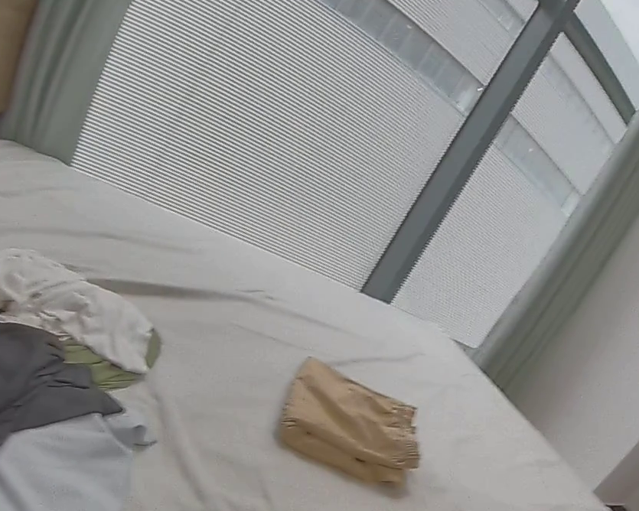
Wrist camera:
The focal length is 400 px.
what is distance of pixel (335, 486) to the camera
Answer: 0.50 m.
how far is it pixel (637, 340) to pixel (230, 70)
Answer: 2.23 m.
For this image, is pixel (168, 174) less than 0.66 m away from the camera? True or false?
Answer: False.
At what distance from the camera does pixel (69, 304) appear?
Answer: 0.51 m.
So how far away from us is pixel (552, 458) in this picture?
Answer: 1.02 m.
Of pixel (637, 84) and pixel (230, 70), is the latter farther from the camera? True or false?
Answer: False.
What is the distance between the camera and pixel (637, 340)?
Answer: 1.65 m.
